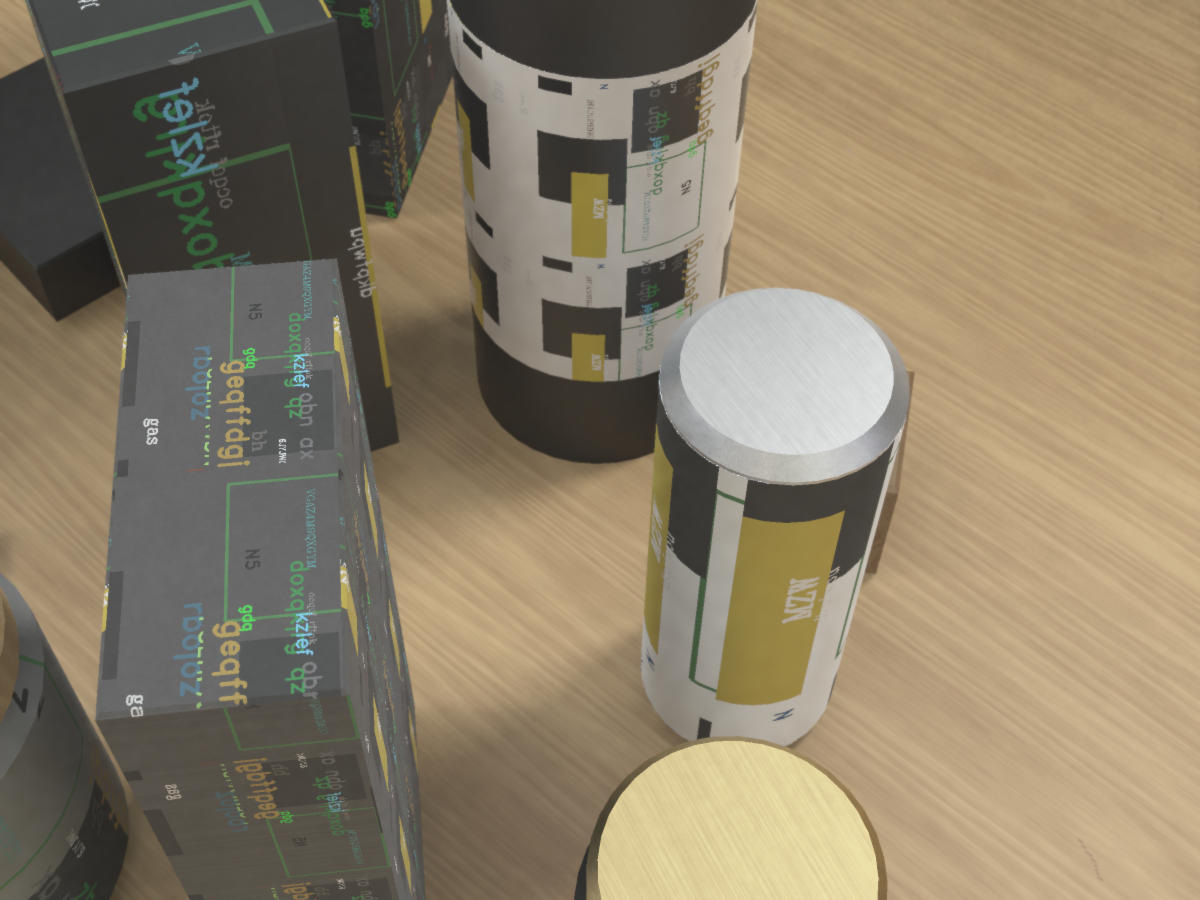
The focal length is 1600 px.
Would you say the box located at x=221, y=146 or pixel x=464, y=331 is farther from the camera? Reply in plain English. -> Pixel x=464, y=331 is more distant.
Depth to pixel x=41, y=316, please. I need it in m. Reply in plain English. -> 0.520 m, roughly.
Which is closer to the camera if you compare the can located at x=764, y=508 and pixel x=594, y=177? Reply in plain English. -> The can located at x=764, y=508 is in front.
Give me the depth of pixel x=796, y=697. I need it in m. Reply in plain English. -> Roughly 0.405 m from the viewpoint.
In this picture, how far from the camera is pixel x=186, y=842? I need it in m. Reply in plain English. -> 0.278 m or so.
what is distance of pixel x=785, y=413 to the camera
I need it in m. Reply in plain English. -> The depth is 0.330 m.
